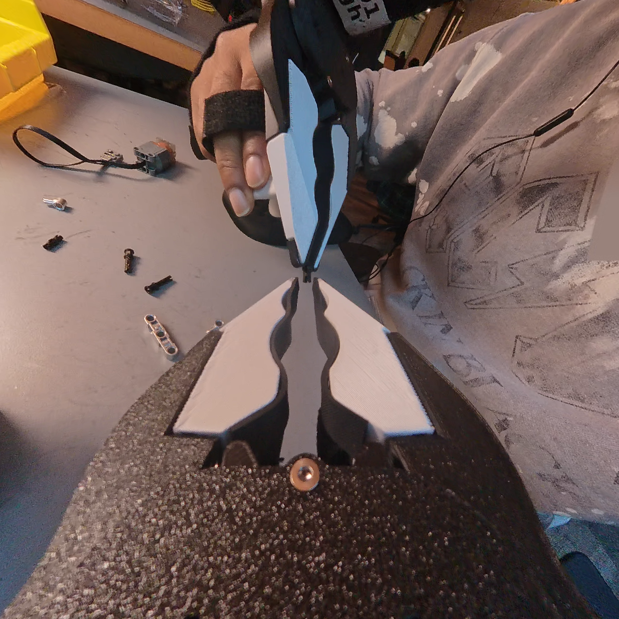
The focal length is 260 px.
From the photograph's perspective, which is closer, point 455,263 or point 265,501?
point 265,501

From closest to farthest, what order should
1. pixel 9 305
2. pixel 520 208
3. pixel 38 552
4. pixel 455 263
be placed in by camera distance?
pixel 38 552 → pixel 9 305 → pixel 520 208 → pixel 455 263

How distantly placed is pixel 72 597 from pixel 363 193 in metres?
2.786

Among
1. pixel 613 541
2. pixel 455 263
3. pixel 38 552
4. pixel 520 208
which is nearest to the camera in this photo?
pixel 38 552

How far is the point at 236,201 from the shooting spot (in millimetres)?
159

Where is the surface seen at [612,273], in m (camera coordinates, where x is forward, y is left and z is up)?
(0.168, -0.197, 0.023)

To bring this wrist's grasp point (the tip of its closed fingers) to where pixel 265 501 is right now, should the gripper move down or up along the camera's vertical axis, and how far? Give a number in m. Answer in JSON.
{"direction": "down", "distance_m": 0.050}

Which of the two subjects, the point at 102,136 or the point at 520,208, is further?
the point at 102,136

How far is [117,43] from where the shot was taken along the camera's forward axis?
0.418 m

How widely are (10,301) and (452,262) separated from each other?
0.354 metres

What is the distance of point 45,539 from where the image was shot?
0.381ft

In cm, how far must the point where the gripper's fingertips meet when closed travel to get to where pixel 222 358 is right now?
8.0

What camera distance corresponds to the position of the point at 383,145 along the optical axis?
0.340 metres

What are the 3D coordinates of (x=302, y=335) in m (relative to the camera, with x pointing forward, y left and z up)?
(0.246, 0.007, -0.025)

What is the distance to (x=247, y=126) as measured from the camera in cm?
14.2

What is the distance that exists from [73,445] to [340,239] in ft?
1.116

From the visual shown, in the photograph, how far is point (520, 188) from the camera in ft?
0.705

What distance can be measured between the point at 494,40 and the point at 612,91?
138 millimetres

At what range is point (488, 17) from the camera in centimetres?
389.6

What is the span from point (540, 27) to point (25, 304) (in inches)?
18.67

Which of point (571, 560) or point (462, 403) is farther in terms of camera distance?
point (571, 560)

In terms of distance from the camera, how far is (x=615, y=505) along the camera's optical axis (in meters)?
0.159

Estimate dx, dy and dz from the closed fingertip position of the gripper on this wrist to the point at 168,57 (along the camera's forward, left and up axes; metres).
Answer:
(0.283, 0.237, 0.408)

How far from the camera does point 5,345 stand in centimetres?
15.7

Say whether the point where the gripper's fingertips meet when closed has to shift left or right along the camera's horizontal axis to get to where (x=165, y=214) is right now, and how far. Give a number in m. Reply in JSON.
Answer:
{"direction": "left", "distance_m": 0.157}

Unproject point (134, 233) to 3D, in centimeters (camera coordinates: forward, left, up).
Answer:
(25.1, 16.8, 7.3)

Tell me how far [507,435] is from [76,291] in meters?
0.338
